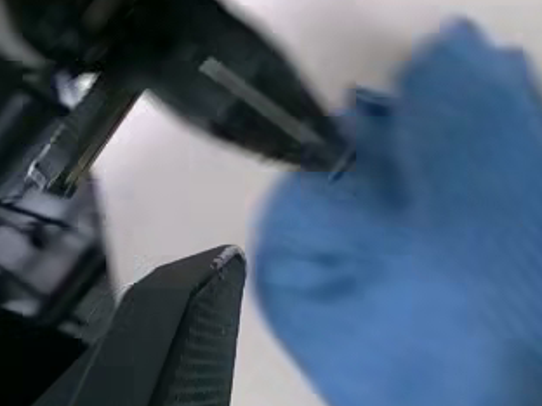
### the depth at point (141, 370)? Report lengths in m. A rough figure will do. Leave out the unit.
0.07

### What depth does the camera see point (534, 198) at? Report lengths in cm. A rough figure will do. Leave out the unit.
16

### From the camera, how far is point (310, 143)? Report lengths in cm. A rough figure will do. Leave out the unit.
16

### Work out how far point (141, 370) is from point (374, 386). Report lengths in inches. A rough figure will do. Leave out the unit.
4

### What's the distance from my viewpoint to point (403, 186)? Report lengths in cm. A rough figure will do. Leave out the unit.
18

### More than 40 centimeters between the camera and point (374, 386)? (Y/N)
N

